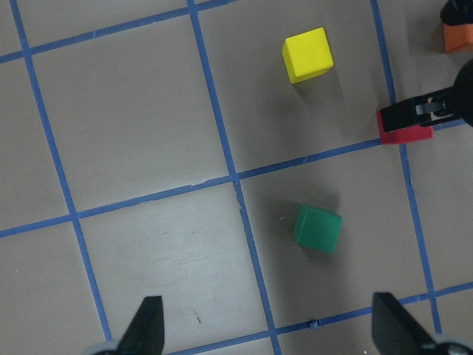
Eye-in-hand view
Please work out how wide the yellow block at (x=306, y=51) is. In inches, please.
Approximately 2.2 inches
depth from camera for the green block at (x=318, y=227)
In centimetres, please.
Approximately 44.5 centimetres
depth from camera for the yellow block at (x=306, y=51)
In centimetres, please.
Approximately 42.6 centimetres
